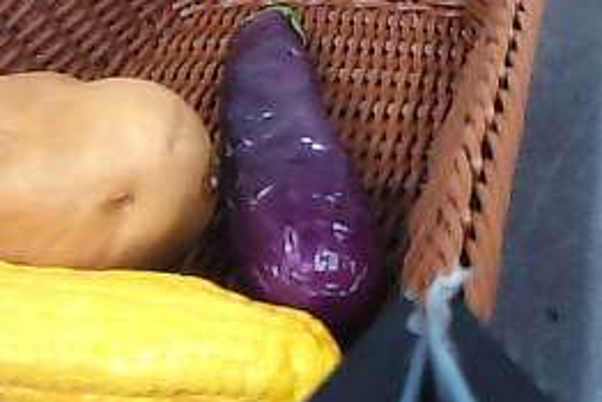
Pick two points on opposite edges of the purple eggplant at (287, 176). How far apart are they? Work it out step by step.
Physical span ≈ 3.5 cm
Endpoints: (220, 191), (353, 163)
Span in the image = √((353 - 220)² + (191 - 163)²) = 136 px
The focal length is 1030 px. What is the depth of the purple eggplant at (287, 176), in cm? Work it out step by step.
Distance from the camera = focal length × physical span / span in the image = 1030 × 3.5 / 136 = 26.5 cm
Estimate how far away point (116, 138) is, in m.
0.257
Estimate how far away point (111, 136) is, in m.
0.257
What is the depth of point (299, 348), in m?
0.230
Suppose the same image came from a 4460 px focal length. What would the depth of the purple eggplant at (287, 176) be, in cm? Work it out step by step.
Distance from the camera = focal length × physical span / span in the image = 4460 × 3.5 / 136 = 114.8 cm
